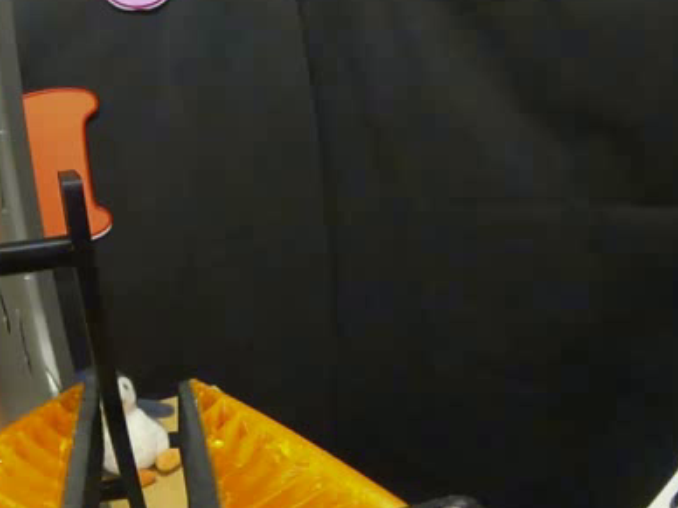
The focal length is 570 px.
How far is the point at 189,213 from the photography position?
1.010 m

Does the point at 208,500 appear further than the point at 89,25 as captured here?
No

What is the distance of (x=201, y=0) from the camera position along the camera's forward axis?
93.6 cm

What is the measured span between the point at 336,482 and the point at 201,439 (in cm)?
3.4

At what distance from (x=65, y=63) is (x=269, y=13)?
1.419 feet

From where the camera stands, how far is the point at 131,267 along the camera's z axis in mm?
965

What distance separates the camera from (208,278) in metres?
1.065

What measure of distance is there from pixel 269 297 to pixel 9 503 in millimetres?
1086

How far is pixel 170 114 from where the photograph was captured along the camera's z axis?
0.946m

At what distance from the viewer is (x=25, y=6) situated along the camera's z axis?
0.742 m

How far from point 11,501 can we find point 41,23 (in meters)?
0.936

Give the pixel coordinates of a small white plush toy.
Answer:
(142, 442)

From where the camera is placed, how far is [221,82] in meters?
0.994

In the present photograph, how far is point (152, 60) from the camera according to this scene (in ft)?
2.965

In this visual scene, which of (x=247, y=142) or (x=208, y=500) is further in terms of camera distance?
(x=247, y=142)

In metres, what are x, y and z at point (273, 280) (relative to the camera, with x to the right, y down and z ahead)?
(-0.130, 0.061, 1.159)

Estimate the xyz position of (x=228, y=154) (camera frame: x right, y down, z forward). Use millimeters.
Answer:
(-203, -211, 1033)
